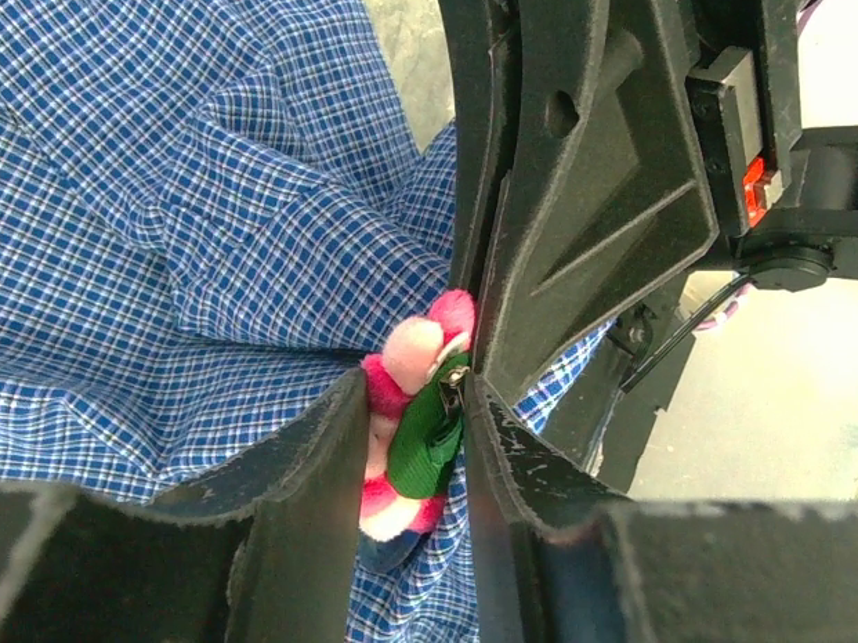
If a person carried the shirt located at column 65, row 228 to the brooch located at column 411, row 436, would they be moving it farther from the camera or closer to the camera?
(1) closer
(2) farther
(1)
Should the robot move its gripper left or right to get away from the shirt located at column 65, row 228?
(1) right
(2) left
(1)
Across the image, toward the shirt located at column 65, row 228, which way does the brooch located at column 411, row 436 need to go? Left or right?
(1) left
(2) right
(1)
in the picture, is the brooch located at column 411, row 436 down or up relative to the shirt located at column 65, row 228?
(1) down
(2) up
(1)
